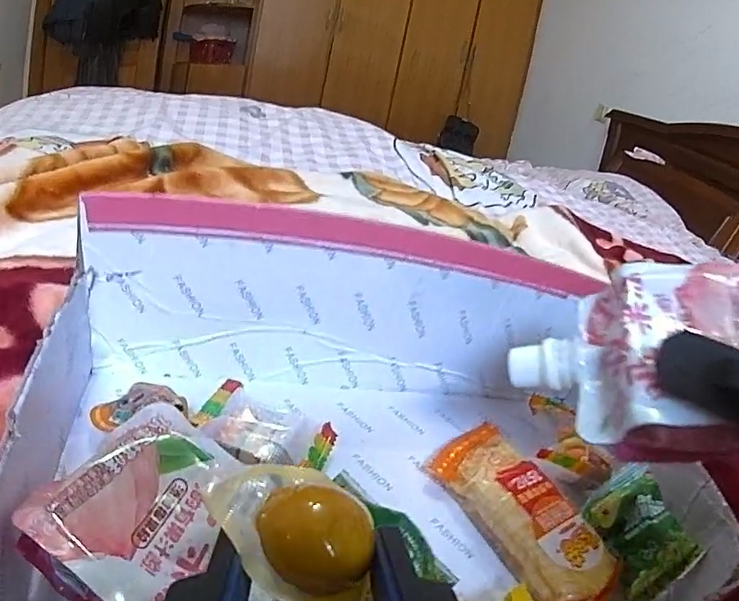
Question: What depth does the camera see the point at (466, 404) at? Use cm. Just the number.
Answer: 26.5

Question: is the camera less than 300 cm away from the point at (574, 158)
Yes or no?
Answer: yes

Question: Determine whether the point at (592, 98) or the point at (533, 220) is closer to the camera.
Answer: point at (533, 220)

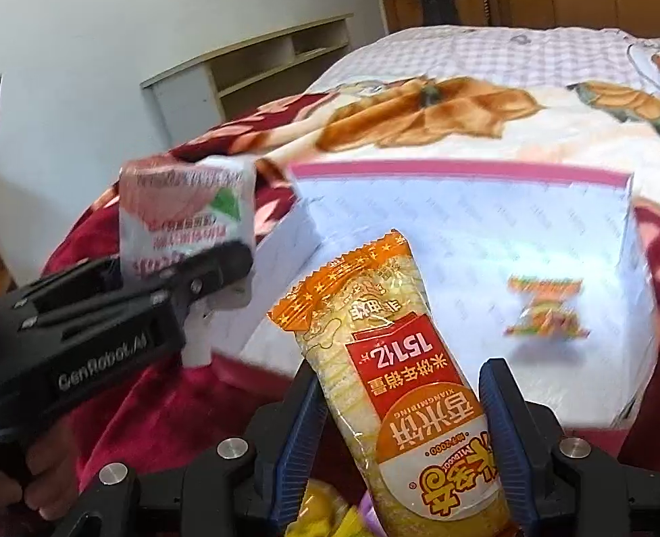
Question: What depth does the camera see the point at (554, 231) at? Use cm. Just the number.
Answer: 26.6

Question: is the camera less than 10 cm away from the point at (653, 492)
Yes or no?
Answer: yes

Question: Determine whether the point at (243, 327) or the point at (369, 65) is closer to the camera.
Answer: point at (243, 327)

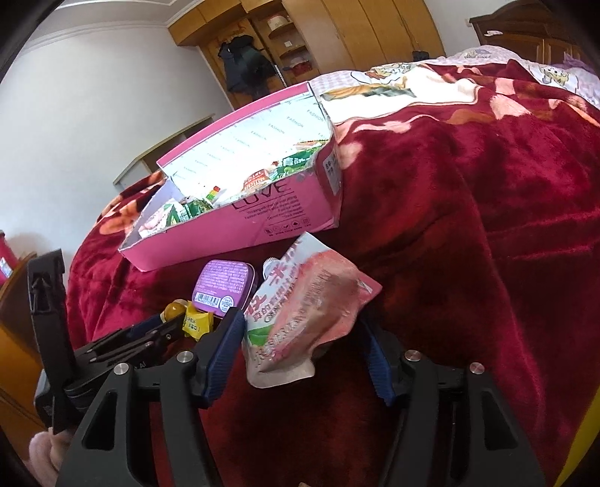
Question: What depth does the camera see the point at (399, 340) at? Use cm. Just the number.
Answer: 8.6

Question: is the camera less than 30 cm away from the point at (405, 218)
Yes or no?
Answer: yes

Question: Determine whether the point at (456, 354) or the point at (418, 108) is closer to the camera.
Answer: point at (456, 354)

